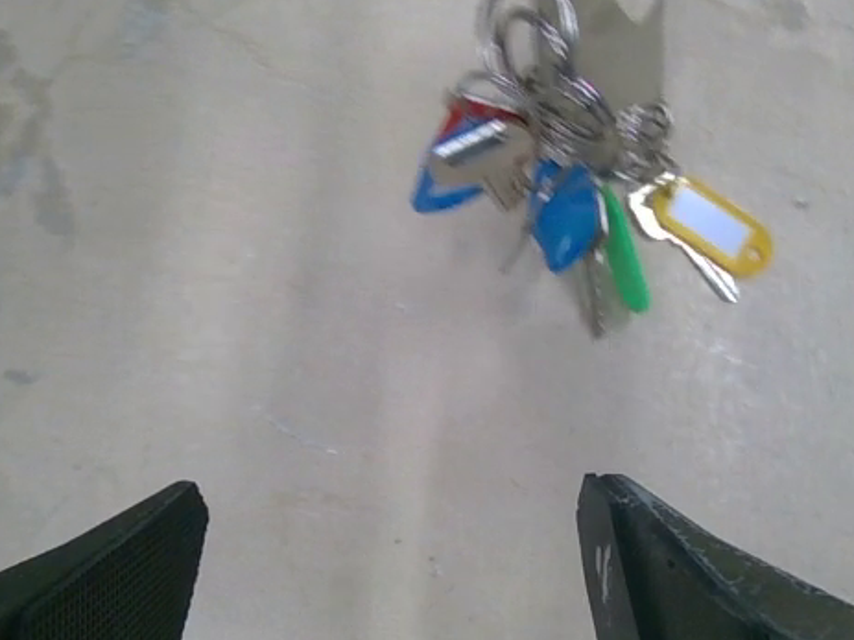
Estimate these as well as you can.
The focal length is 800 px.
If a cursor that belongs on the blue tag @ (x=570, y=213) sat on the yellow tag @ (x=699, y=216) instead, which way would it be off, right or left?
Right.
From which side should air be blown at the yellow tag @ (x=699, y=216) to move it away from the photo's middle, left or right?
Left.
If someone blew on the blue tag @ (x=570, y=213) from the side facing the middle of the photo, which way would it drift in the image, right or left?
Right.
